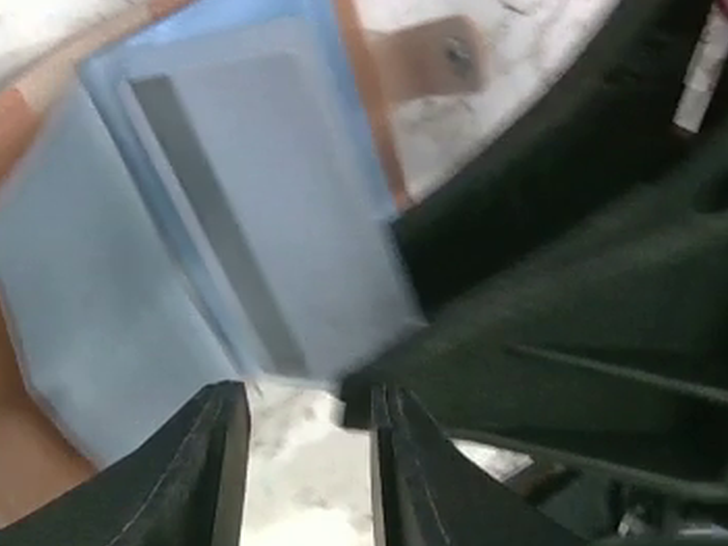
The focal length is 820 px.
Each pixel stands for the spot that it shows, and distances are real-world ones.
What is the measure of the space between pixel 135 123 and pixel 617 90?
0.105m

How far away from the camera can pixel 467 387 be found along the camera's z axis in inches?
6.26

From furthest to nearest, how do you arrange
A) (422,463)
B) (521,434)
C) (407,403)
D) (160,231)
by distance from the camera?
(160,231)
(521,434)
(407,403)
(422,463)

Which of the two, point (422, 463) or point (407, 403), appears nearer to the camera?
point (422, 463)

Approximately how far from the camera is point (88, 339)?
0.184 m

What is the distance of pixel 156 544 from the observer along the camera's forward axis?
7.6 centimetres

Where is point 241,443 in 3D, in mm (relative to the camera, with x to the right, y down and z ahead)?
(-20, 28, 133)

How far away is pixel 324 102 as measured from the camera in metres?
0.154

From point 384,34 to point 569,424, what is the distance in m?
0.135

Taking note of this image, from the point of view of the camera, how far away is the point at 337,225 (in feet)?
0.546

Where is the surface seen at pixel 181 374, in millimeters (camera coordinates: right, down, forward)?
(-45, 25, 197)

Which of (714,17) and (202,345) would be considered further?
(202,345)

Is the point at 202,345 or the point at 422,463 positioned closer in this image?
the point at 422,463

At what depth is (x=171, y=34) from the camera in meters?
0.185

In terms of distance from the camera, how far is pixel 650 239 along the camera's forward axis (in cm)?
13.9

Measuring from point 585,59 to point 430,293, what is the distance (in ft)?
0.205

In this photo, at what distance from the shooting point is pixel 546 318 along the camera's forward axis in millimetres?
153

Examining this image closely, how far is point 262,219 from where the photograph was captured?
0.575ft

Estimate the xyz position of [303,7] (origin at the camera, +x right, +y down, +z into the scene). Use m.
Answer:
(-0.015, -0.067, 0.207)

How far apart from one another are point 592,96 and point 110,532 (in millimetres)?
136

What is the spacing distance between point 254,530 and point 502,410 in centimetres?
12.0

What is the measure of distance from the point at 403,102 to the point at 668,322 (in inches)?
4.94

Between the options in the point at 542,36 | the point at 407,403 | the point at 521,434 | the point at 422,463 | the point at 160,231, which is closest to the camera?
the point at 422,463
